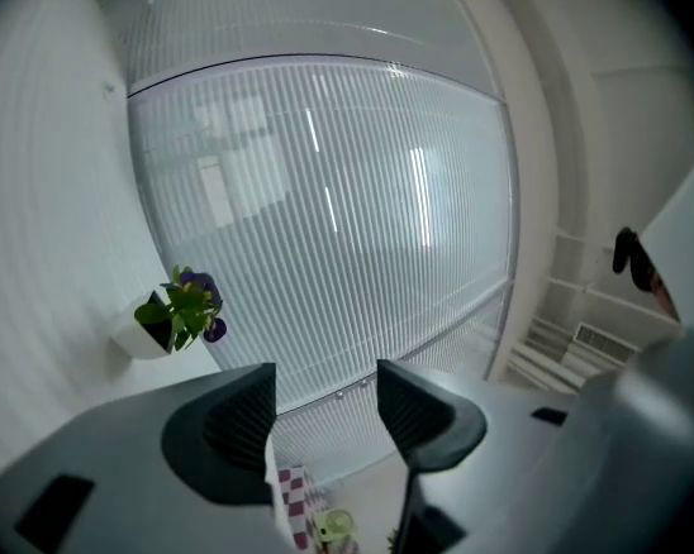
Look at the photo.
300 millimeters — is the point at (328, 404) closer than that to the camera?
no

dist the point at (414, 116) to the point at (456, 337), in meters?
approximately 0.896 meters

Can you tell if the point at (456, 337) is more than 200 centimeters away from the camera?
no

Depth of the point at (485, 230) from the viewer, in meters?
approximately 0.686 meters

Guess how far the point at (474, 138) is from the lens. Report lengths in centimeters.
approximately 51.5 centimeters

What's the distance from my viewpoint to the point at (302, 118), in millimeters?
approximately 324 millimeters

